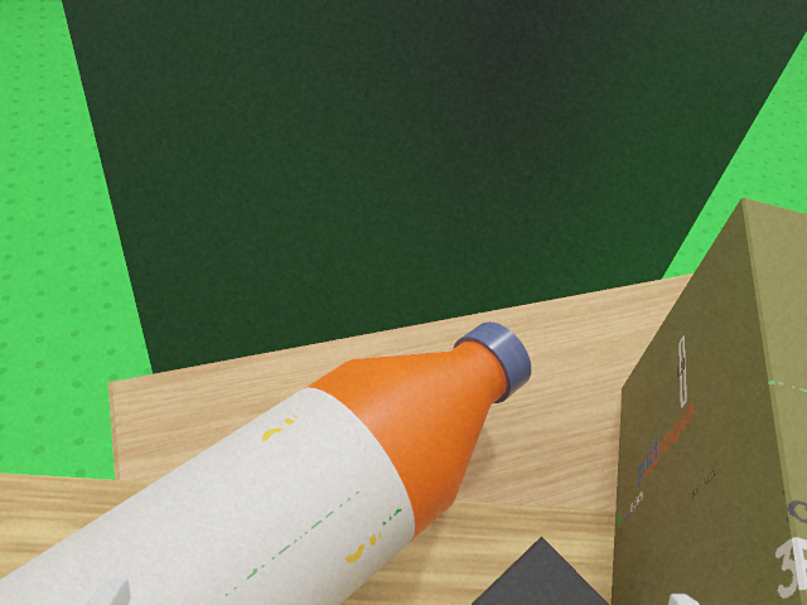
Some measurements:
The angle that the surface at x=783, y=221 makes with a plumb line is 90 degrees.
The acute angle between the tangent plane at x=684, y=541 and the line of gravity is 0 degrees.
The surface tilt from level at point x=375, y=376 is 17 degrees.
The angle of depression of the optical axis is 46 degrees.
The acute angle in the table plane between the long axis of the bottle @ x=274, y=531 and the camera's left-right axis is 43 degrees.
